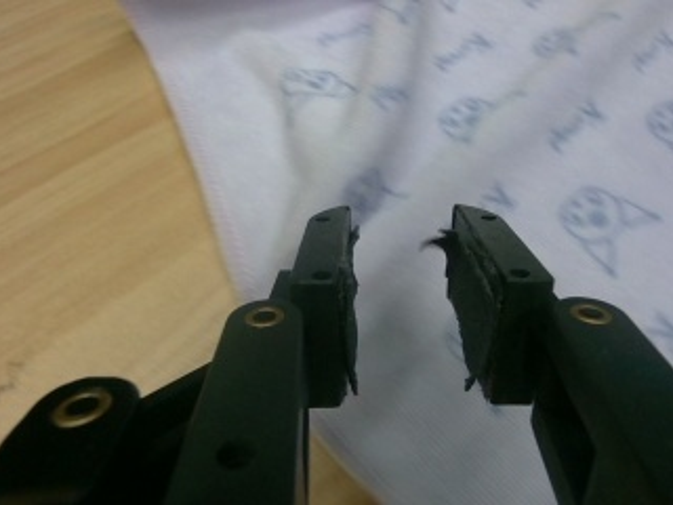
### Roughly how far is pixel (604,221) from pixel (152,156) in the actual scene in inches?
Roughly 6.0 inches.

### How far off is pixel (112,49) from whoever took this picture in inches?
Roughly 7.5 inches.

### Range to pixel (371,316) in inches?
Roughly 5.2 inches.

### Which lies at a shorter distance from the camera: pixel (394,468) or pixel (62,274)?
Pixel (394,468).

